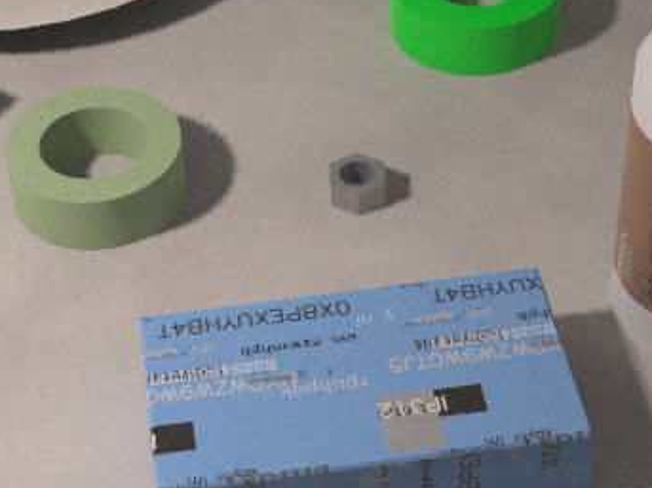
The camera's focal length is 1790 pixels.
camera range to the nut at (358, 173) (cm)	53.4
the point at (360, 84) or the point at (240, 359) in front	point at (240, 359)
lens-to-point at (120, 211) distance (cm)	51.0
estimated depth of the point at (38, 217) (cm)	51.5
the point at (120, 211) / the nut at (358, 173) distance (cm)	7.3
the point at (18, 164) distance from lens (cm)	51.7
